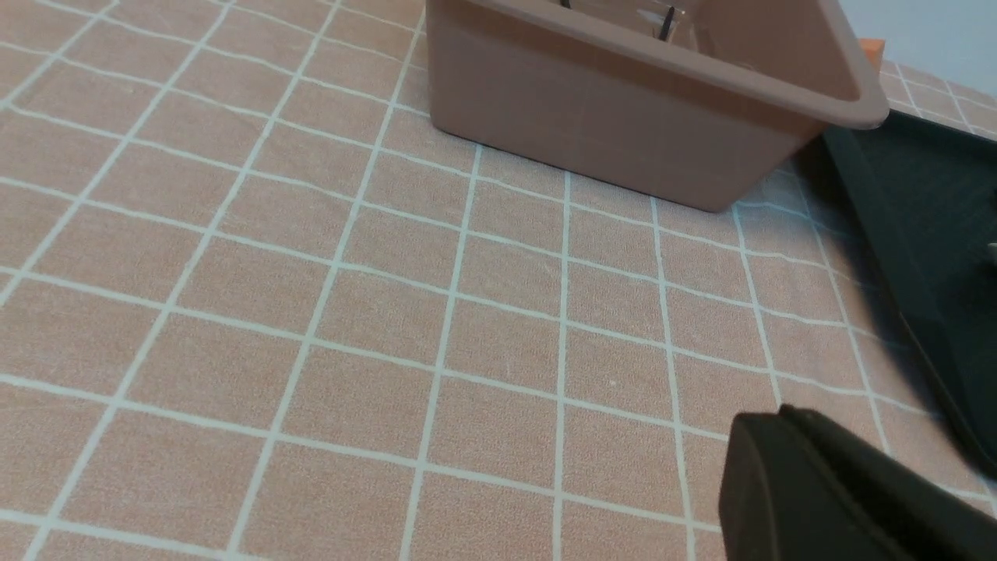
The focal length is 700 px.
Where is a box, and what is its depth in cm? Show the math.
Position in the image: (607, 116)
Edge pixels: (430, 105), (889, 105)
Size in the image = 889 - 430 = 459 px
Actual size ~ 20.8 cm
Distance = focal length * actual size / size in the image = 700 * 20.8 / 459 = 31.7 cm
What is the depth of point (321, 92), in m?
0.351
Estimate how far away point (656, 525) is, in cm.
24.1
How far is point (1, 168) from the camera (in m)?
0.264
